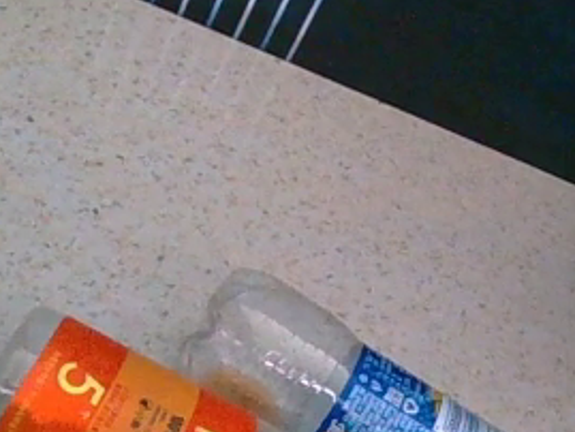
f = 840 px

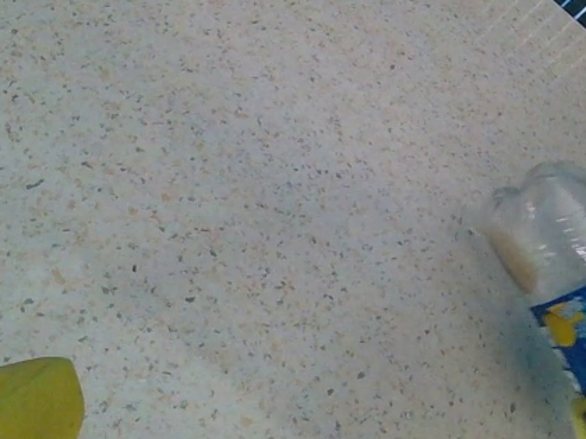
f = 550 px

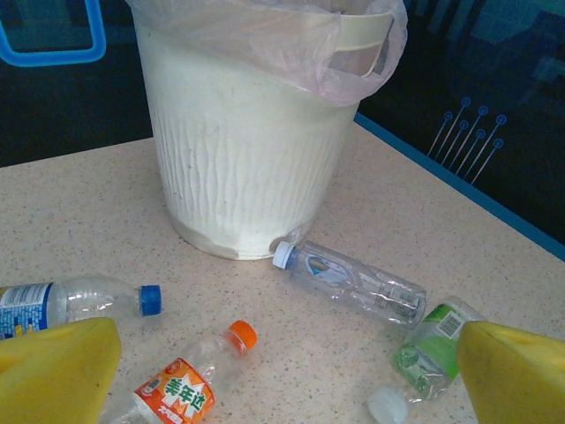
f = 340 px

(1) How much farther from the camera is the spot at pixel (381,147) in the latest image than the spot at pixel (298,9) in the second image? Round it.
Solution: 37 centimeters
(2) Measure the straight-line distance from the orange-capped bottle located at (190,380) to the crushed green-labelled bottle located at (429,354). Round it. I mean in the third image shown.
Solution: Approximately 22 centimeters
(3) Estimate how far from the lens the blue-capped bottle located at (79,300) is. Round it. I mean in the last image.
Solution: Approximately 32 centimeters
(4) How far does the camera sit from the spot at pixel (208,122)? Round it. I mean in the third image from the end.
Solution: Approximately 49 centimeters
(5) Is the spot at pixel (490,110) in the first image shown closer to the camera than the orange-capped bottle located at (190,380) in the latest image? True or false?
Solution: False
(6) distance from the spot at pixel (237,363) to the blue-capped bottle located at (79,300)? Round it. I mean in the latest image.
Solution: Approximately 16 centimeters
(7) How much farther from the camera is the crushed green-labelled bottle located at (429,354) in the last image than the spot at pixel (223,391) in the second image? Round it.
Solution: 8 centimeters
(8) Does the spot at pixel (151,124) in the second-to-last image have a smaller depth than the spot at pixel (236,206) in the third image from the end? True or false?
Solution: True
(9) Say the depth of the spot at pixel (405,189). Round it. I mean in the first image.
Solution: Approximately 53 centimeters
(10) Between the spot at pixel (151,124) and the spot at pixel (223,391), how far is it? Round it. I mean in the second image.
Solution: Approximately 14 centimeters
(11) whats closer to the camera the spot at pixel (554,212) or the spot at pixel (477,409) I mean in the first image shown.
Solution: The spot at pixel (477,409)
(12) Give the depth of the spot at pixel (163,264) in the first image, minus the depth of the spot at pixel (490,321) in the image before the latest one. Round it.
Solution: 9 centimeters
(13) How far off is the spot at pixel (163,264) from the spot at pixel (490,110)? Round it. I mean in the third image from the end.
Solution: Approximately 29 centimeters
